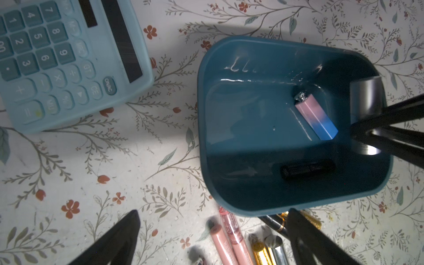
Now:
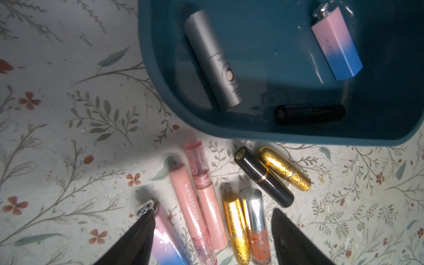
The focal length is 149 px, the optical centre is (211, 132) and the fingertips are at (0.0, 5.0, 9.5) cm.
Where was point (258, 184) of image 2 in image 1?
[278, 232]
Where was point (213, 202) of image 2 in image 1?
[246, 253]
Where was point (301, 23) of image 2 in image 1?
[287, 101]
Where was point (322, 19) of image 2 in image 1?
[302, 102]
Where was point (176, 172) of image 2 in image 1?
[216, 233]
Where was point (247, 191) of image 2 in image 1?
[270, 238]
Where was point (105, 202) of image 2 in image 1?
[166, 264]
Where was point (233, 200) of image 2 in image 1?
[261, 249]
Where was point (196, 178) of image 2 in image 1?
[231, 236]
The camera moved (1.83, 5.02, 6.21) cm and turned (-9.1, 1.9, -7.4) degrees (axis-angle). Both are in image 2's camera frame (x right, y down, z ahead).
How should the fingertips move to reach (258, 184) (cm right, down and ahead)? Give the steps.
Same point in image 1: (278, 232)
Lens distortion: small, but non-square pixels can throw off triangulation
Depth by eye ~ 15.5 cm
Right of the camera ~ 4.9 cm
Down from the camera ~ 5.1 cm
Offset = (right, down, depth) - fingertips = (4.9, 5.1, 15.5) - (0.0, 5.0, 9.5) = (4.9, 0.1, 6.0) cm
Would closing now pinch that exact spot? no
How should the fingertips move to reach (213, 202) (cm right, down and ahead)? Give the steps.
Same point in image 1: (246, 253)
Lens distortion: small, but non-square pixels can throw off triangulation
Depth by eye ~ 14.1 cm
Right of the camera ~ 0.1 cm
Down from the camera ~ 6.2 cm
Offset = (right, down, depth) - fingertips = (0.1, 6.2, 14.1) - (0.0, 5.0, 9.5) = (0.1, 1.2, 4.6) cm
Would closing now pinch that exact spot? no
